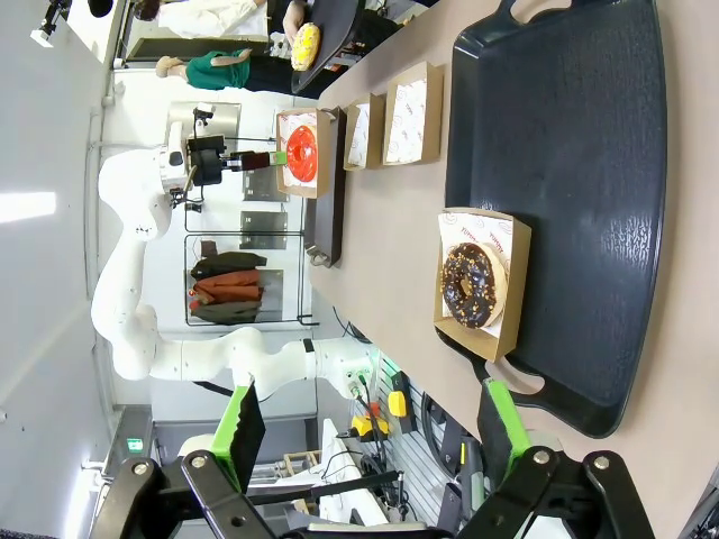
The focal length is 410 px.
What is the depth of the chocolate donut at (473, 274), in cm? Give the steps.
Real span ≈ 8.9 cm
Edges: (474, 244), (474, 328)
Span in pixels = 328 - 244 = 84 px
Distance from the camera = focal length × real span / span in pixels = 410 × 8.9 / 84 = 43.4 cm
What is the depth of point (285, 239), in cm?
410.0
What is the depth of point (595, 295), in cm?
30.1
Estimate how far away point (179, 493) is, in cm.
9.8
